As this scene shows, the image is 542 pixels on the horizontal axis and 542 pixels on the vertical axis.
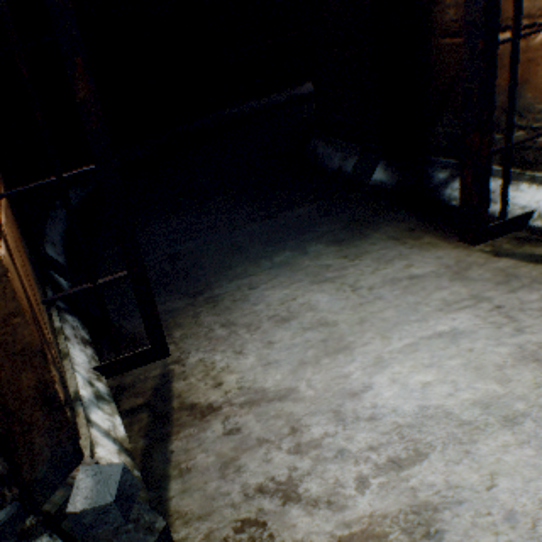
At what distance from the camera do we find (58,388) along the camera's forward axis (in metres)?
1.01

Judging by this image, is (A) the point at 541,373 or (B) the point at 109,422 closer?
(B) the point at 109,422

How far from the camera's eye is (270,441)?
124 centimetres

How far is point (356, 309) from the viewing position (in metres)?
1.78

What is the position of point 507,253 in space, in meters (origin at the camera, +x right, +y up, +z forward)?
(0.75, 0.03, 1.98)

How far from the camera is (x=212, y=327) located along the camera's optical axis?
5.95 feet

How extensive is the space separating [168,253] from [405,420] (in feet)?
5.25

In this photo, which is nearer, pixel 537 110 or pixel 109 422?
pixel 109 422

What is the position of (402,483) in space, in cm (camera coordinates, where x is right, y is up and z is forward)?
(26, -43, 108)

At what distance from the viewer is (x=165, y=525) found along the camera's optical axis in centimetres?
97

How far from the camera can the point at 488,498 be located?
103 centimetres

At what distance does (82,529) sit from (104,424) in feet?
1.36

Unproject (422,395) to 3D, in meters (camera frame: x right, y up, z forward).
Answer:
(0.35, -0.30, 1.34)

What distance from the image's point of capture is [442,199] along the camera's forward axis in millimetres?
2438

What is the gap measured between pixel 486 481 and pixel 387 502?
19 centimetres

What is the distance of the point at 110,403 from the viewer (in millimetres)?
1387

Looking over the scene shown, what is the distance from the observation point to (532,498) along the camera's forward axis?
102 cm

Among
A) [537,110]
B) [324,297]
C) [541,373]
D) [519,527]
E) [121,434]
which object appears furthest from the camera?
[537,110]

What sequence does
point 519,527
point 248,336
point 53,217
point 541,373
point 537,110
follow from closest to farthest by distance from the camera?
point 519,527 < point 541,373 < point 248,336 < point 537,110 < point 53,217

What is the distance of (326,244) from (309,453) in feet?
4.09

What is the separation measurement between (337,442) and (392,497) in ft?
0.62

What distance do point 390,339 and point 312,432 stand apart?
1.44 feet

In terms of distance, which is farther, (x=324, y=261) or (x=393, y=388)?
(x=324, y=261)
